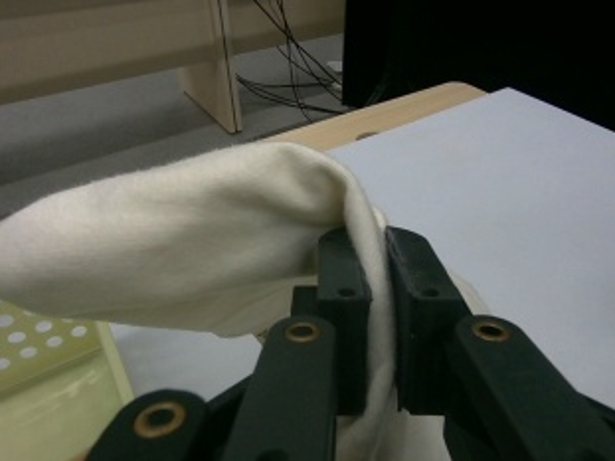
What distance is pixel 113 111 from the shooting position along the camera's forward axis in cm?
213.9

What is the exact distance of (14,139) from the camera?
1953 mm

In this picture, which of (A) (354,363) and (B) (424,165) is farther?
(B) (424,165)

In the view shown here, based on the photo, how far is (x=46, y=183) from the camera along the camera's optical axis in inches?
66.94

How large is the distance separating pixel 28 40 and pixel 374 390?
165.4 cm

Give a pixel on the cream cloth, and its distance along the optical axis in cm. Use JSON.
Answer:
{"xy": [173, 242], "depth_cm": 10.8}

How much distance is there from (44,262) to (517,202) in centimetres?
42.2

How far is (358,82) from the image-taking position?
1.621 meters

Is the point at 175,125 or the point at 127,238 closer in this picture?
the point at 127,238

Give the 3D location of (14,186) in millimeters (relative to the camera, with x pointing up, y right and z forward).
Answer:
(165, -1102, 1683)

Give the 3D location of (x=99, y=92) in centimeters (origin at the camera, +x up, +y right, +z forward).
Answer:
(72.9, -108.7, 232.2)

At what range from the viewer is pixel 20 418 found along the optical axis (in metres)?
0.272

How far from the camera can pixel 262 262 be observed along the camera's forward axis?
12.0 cm

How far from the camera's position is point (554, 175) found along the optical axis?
45.7cm

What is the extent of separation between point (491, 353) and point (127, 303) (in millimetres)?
90

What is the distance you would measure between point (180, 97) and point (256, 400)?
238.5 centimetres

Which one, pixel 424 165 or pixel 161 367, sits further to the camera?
pixel 424 165

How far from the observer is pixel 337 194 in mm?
107
